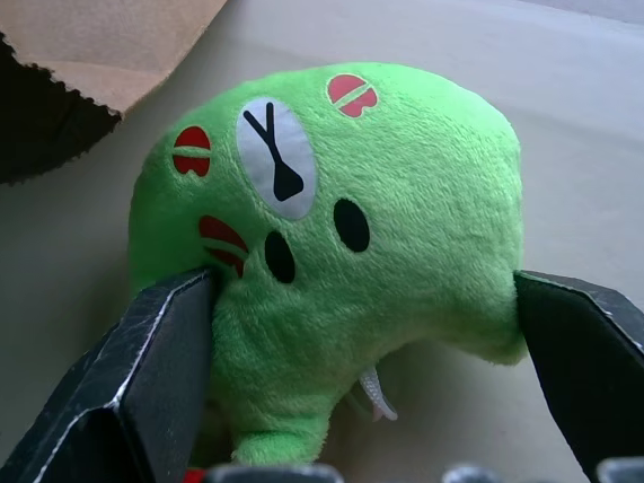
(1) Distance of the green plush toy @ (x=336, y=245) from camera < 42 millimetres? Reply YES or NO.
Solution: NO
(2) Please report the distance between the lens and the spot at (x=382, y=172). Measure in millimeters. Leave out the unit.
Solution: 88
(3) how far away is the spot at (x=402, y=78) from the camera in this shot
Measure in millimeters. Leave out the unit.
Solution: 102
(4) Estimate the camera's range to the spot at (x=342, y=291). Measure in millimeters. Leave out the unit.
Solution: 86
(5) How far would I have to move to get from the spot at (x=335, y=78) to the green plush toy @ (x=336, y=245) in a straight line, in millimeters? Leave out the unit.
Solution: 40
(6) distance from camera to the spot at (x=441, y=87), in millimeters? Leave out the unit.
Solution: 103
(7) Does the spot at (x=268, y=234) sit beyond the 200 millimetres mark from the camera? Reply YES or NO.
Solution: NO
